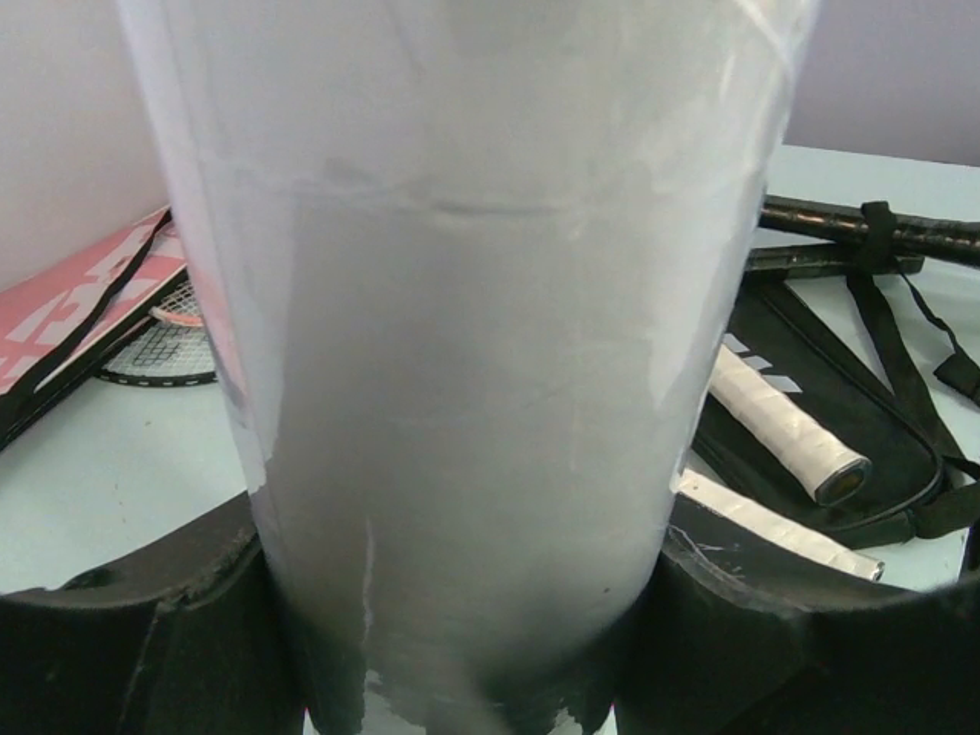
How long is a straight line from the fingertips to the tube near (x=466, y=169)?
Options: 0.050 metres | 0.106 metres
0.106 metres
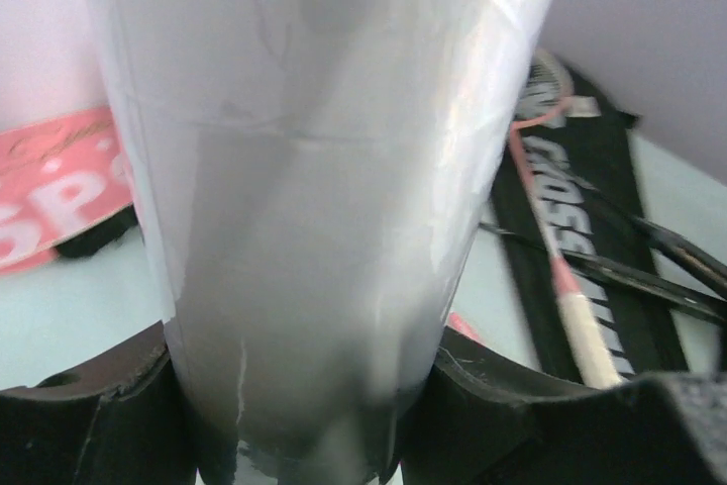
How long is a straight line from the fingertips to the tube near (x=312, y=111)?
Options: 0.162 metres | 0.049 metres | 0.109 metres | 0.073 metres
0.109 metres
